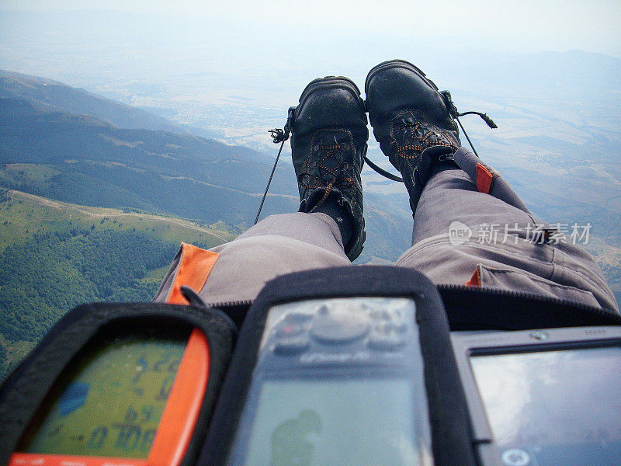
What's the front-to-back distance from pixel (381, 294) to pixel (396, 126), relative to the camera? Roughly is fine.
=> 16 inches.
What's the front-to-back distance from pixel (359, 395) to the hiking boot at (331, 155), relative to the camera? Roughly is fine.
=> 16 inches.
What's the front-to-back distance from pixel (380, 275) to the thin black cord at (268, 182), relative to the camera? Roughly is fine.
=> 15 inches.
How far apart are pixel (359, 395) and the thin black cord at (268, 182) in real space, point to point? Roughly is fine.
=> 17 inches.
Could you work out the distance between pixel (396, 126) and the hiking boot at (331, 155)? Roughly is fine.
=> 4 inches.
